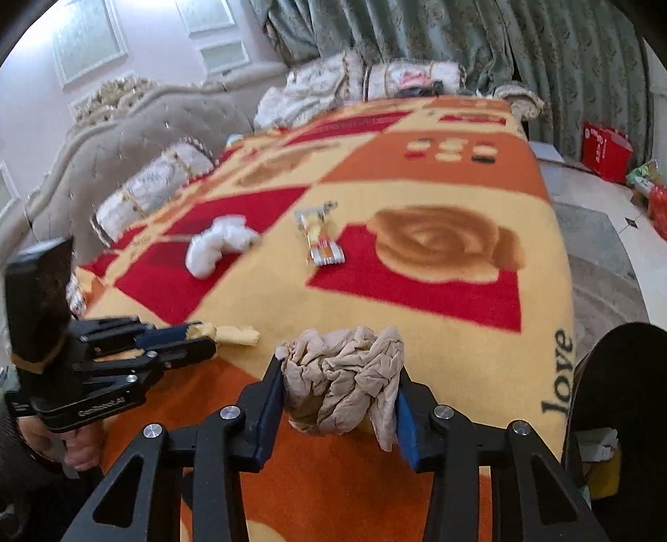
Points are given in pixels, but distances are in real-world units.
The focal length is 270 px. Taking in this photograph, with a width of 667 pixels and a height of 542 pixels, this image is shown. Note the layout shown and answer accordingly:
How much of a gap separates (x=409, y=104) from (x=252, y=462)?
3.188 ft

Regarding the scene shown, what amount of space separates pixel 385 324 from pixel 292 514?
12.7cm

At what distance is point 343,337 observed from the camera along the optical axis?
0.338ft

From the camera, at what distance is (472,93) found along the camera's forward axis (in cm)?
112.5

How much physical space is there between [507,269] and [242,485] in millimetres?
226

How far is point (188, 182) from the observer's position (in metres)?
0.995

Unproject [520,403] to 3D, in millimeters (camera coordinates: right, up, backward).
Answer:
(99, -66, -103)

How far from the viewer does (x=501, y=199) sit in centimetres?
23.6

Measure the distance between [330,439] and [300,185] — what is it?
0.347m

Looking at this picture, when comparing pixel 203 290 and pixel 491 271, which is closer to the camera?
pixel 491 271

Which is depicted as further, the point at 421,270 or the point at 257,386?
the point at 421,270

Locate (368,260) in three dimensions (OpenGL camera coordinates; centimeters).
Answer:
(2.8, 0.8, -21.8)

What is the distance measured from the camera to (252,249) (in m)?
0.287

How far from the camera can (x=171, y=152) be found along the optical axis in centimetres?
104.9

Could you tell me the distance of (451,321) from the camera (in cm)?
15.4

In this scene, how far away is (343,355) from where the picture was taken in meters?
0.096

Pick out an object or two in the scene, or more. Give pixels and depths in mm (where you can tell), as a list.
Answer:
- black bin (624, 376)
- beige crumpled wad (344, 376): 91 mm

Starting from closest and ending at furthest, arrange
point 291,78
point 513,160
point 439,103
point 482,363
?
point 482,363, point 513,160, point 439,103, point 291,78
